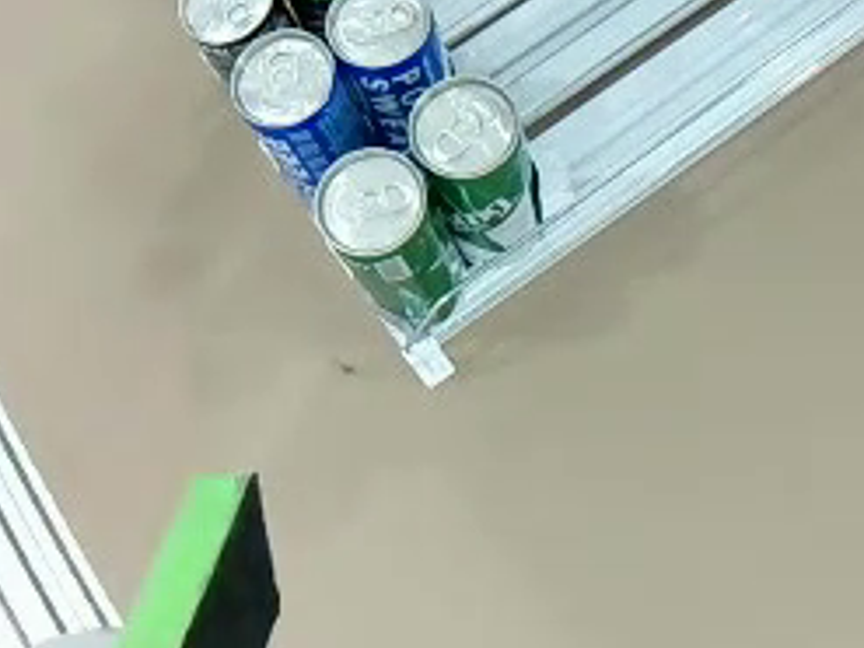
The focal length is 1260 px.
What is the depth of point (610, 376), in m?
0.665
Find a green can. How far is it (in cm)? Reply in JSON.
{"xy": [372, 201], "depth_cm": 56.0}
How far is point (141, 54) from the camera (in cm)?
76.0
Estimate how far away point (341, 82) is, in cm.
59.3
